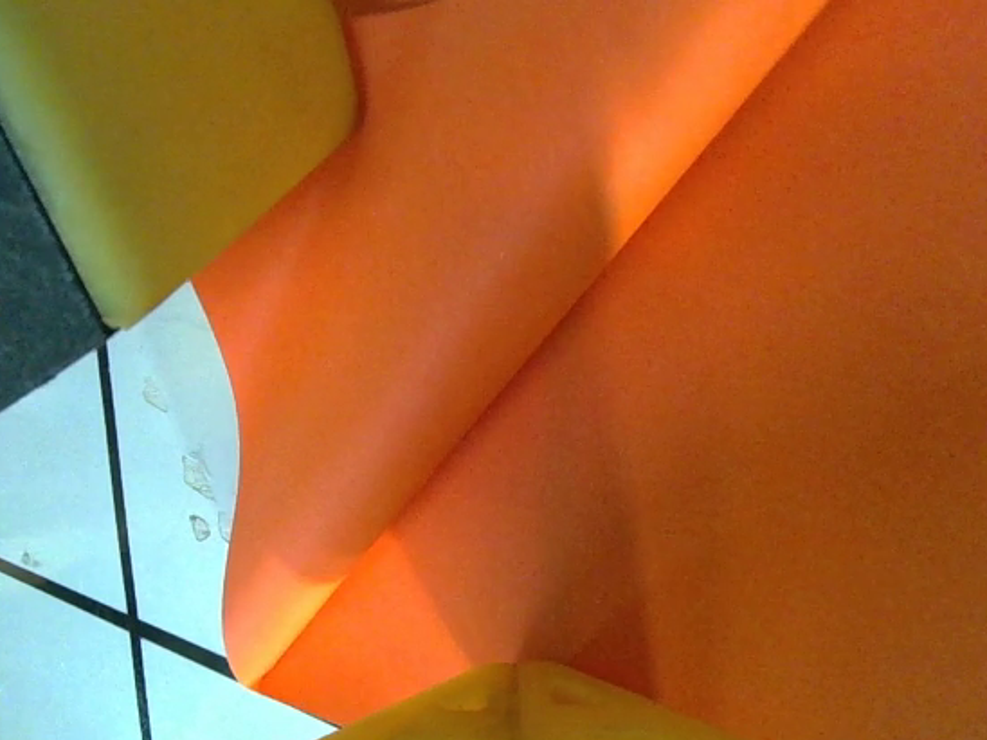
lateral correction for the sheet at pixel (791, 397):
Right.
